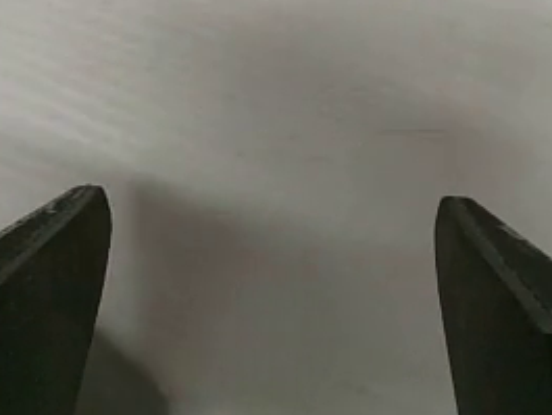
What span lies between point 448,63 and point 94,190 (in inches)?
2.87

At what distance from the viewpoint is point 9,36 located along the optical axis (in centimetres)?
16.6

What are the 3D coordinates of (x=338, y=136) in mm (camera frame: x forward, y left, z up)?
(167, -13, 15)

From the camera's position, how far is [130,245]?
0.589 ft

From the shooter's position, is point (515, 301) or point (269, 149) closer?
point (515, 301)

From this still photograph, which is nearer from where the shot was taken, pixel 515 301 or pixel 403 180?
pixel 515 301

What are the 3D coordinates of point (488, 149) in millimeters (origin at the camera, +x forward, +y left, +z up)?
(166, -44, 12)

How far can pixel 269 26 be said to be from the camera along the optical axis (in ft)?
0.527

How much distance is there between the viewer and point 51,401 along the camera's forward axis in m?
0.125

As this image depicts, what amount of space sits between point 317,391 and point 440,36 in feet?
0.275

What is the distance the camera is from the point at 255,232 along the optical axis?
176mm

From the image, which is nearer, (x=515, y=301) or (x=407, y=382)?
(x=515, y=301)

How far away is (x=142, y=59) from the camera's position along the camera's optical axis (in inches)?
6.51

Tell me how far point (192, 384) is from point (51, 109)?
0.069 metres

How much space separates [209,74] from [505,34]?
6.0 centimetres

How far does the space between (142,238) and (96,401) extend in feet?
0.125

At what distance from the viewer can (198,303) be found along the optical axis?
0.183 meters

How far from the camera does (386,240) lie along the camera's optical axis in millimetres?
174

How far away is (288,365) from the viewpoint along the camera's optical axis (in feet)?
0.613

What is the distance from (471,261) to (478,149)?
0.051m

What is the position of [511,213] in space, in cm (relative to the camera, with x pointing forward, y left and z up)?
(17.0, -4.9, -0.1)
